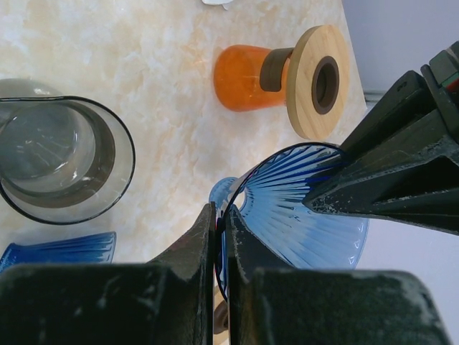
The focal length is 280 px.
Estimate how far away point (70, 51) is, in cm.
25.1
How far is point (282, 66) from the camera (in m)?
0.304
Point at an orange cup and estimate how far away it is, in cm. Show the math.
Location: (249, 72)
Endpoints: (249, 110), (254, 47)
Size in pixels = √((254 - 249)² + (110 - 47)²) = 63 px
Real size ≈ 7.8 cm
Depth = focal length · real size / size in pixels = 280 · 7.8 / 63 = 34.7 cm
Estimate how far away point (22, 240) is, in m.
0.257
